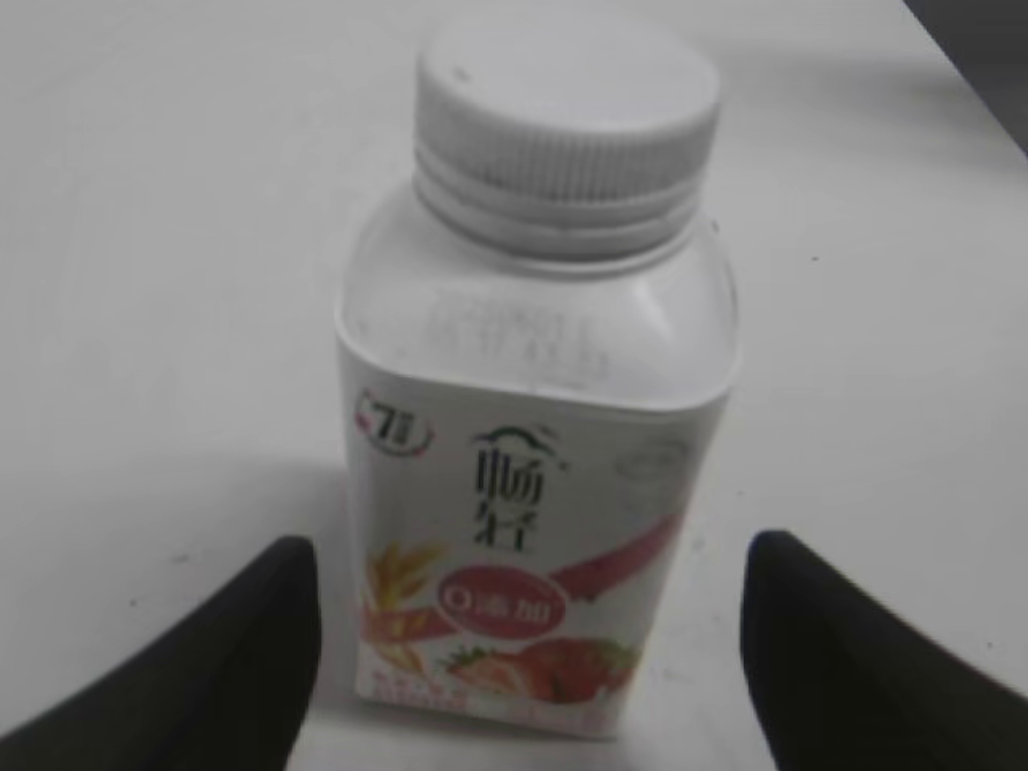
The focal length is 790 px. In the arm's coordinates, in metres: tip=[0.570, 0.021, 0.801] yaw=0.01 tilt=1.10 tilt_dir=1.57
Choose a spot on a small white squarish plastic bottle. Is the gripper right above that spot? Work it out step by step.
Small white squarish plastic bottle: at (537, 482)
Where the gripper would land: (531, 598)
Gap right in the picture ≈ 0.000 m
Gap up in the picture ≈ 0.006 m
Picture right, in the arm's axes = (cos(yaw), sin(yaw)) = (cos(0.01), sin(0.01)) = (1.000, 0.010)
Picture up, in the arm's axes = (-sin(yaw), cos(yaw)) = (-0.010, 1.000)
Move = gap right * picture right + gap up * picture up = 0.000 * (1.000, 0.010) + 0.006 * (-0.010, 1.000) = (0.000, 0.006) m
Target = tip + move = (0.570, 0.021) + (0.000, 0.006) = (0.570, 0.027) m
Distance to move = sqrt(0.000^2 + 0.006^2) = 0.006 m
Lined up (within 0.02 m)? 0.006 < 0.02, so yes
